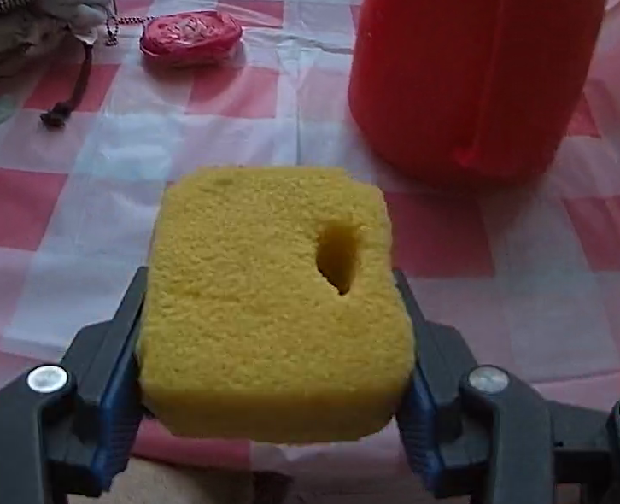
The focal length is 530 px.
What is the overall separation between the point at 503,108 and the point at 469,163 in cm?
2.9

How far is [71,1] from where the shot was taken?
298mm

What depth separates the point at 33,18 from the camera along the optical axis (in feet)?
0.98

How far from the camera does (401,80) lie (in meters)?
0.24

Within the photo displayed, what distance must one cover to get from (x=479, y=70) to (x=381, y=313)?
0.16m

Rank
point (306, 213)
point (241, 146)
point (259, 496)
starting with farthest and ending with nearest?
1. point (241, 146)
2. point (259, 496)
3. point (306, 213)

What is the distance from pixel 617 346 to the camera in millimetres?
225

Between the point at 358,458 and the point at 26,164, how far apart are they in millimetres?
234

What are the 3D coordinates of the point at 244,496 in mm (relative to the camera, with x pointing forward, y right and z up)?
(213, -26, -109)

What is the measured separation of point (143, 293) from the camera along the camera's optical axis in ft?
0.35

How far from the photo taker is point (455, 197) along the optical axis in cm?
27.8

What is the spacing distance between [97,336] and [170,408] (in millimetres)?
21

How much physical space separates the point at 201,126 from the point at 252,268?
21.5 cm

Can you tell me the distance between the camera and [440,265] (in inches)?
9.88

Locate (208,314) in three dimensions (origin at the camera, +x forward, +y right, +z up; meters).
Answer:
(0.097, -0.019, -0.012)

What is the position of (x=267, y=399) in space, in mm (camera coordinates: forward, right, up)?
(88, -7, -26)

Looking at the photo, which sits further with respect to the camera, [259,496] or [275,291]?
[259,496]

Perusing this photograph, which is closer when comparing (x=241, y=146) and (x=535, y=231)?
(x=535, y=231)

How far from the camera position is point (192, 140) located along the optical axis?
0.29 m

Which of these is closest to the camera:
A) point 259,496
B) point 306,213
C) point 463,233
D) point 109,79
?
point 306,213

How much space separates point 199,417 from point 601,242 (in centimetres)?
25.3

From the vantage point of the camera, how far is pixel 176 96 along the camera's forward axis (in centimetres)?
31.4

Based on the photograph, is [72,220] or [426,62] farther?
[72,220]
